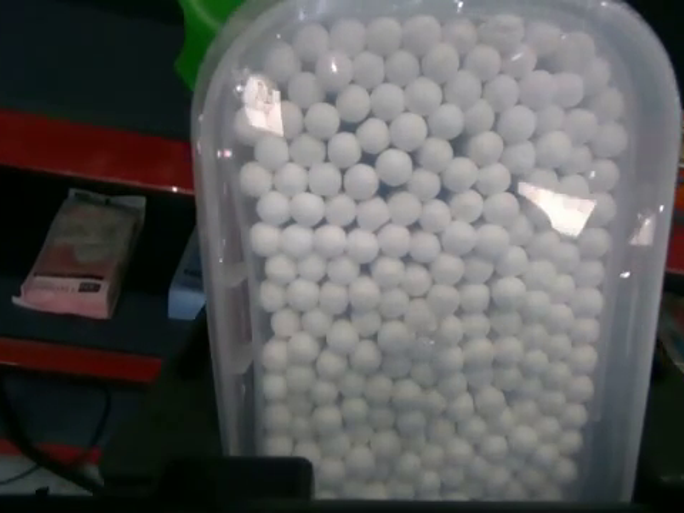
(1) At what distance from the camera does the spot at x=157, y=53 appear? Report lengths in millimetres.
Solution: 392 millimetres
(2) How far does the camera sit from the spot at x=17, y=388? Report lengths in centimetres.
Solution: 96.3 centimetres
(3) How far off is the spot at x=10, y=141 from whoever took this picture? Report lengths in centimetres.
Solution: 34.4 centimetres
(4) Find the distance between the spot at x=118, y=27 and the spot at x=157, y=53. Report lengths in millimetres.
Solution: 48 millimetres
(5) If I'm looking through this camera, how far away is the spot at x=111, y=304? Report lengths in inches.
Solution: 26.8 inches
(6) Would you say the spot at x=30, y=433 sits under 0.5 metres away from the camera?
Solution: no
